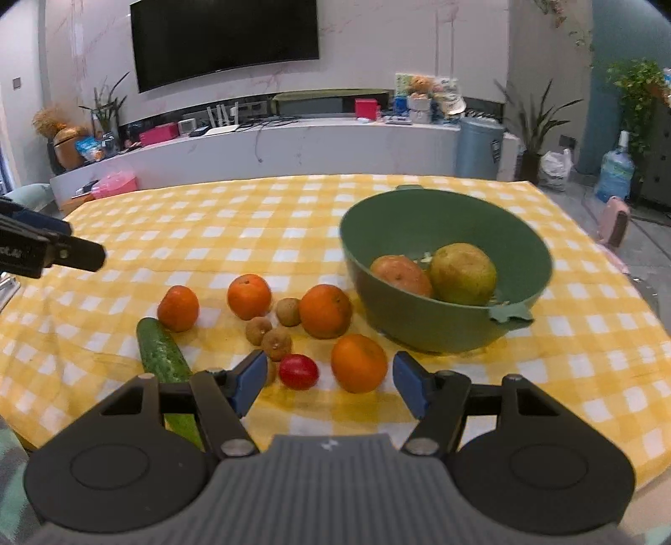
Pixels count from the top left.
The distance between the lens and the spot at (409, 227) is 35.0 cm.
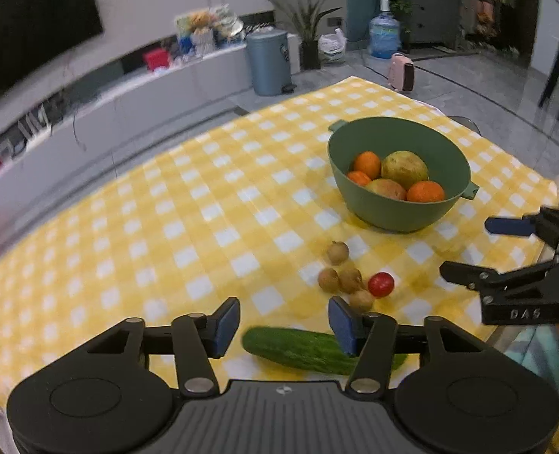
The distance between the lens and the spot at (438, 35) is 220.6 cm.
